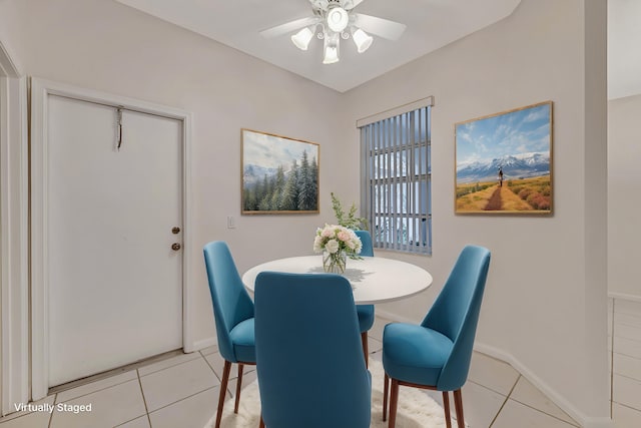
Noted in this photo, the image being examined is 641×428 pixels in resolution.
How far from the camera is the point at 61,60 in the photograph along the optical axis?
181 cm

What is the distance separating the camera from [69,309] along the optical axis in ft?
6.14

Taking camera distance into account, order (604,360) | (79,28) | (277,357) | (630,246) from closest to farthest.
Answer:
1. (277,357)
2. (604,360)
3. (79,28)
4. (630,246)

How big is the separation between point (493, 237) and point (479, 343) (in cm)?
93

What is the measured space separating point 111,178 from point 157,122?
0.57 m

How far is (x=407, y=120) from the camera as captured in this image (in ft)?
9.64

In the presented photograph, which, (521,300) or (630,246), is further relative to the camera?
(630,246)

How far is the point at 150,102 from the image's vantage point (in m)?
2.14

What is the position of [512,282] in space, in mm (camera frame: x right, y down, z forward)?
(1484, 527, 2129)

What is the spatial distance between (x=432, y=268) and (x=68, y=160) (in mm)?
3051

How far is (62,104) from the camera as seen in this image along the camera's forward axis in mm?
1844

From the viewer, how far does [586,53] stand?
1.56 m

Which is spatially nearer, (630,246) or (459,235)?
(459,235)

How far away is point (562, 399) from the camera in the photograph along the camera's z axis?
1.68 m

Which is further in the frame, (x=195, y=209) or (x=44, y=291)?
(x=195, y=209)

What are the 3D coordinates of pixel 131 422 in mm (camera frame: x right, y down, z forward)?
(-1060, 1170, 1545)

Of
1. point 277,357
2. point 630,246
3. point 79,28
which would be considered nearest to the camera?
point 277,357

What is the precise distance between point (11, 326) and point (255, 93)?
2471 millimetres

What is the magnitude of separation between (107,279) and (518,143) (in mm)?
3191

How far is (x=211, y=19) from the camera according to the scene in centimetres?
220

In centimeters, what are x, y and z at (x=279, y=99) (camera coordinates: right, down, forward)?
(-43, -122, 295)

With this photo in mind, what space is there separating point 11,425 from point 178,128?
6.94 ft

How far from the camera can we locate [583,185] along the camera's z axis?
1600mm
